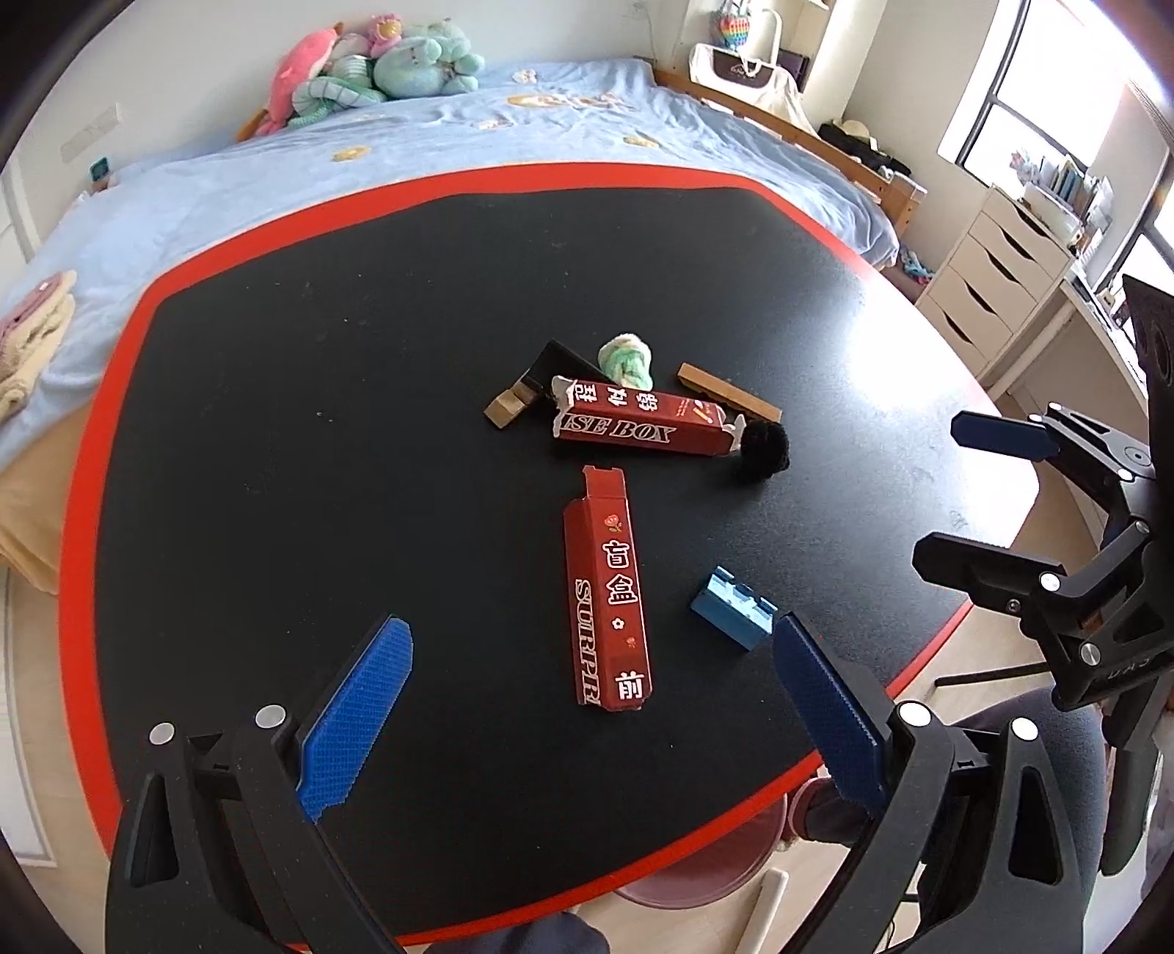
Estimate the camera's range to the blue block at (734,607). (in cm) Maybe 16.3 centimetres.
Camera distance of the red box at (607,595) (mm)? Somewhere near 157 millimetres.
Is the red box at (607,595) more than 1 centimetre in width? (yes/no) Yes.
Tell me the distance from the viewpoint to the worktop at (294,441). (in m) It's about 0.184 metres away.
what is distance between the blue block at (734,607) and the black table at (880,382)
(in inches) Estimated: 9.0 inches.
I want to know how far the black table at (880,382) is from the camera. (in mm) The depth is 274 millimetres.
